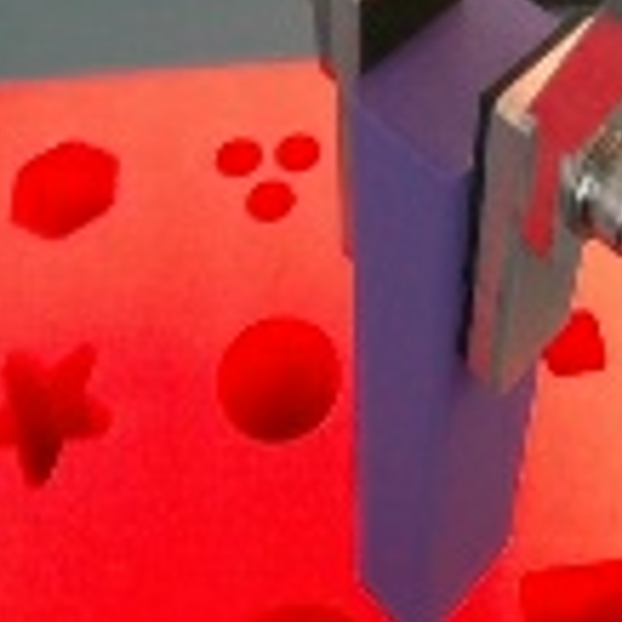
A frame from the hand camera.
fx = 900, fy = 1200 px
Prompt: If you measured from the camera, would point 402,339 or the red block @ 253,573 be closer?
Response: point 402,339

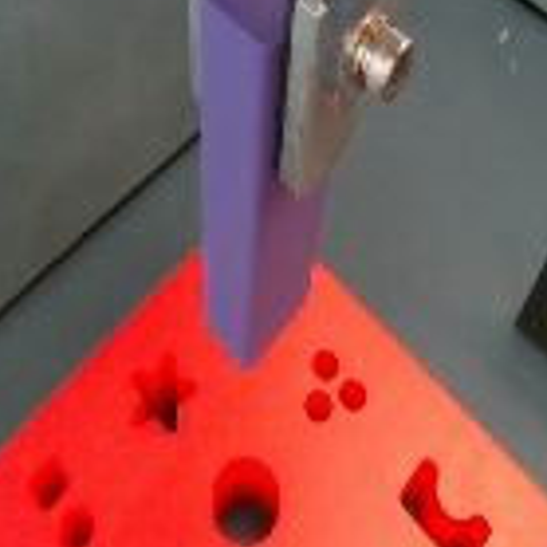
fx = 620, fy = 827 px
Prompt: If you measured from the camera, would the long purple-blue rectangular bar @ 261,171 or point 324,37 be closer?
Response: point 324,37

